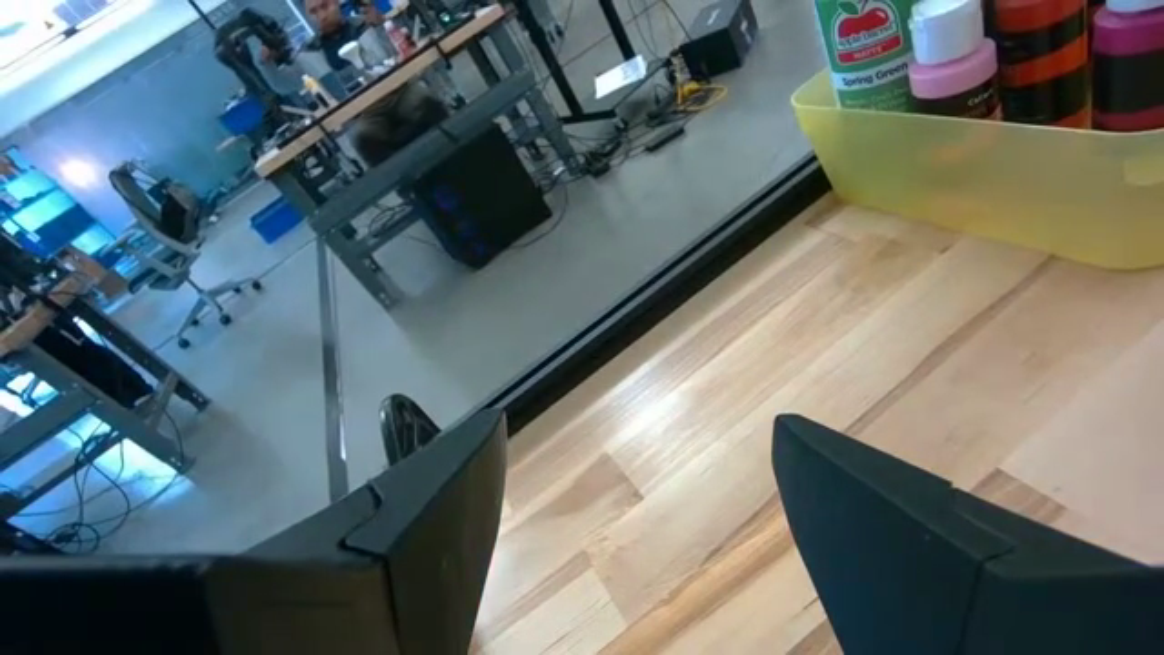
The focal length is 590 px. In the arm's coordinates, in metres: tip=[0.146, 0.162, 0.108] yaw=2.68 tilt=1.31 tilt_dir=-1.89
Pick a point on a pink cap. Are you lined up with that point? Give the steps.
Pink cap: at (952, 73)
Where the gripper would land, going straight down: below the image
Error right in the image ≈ 0.139 m
Error up in the image ≈ 0.196 m
Image right, in the arm's axes = (cos(yaw), sin(yaw)) = (cos(2.68), sin(2.68)) = (-0.895, 0.445)
Image up, in the arm's axes = (-sin(yaw), cos(yaw)) = (-0.445, -0.895)
Move = error right × image right + error up × image up = 0.139 × (-0.895, 0.445) + 0.196 × (-0.445, -0.895) = (-0.212, -0.114) m
Goal = tip + move = (0.146, 0.162) + (-0.212, -0.114) = (-0.066, 0.048) m
Distance to move = √((-0.212)² + (-0.114)²) = 0.241 m
Lined up (within 0.02 m)? 0.241 ≥ 0.02, so no
